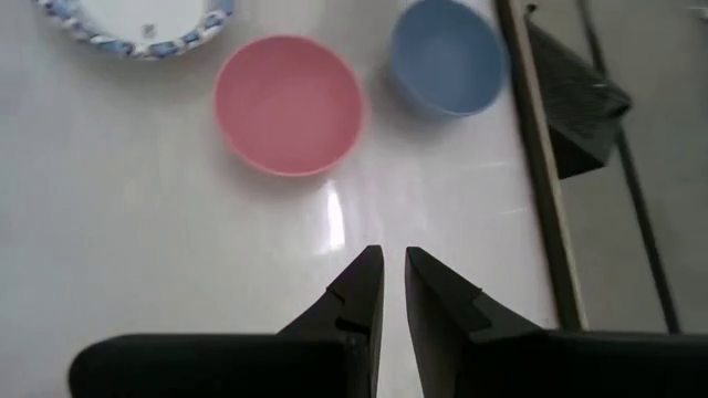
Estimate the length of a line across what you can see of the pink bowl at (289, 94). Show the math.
Actual size ≈ 15.3 cm
Opposite edges: (215, 106), (364, 106)
Size in the image = 364 - 215 = 149 px
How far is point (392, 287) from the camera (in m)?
0.427
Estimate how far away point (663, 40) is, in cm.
187.3
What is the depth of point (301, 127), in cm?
42.3
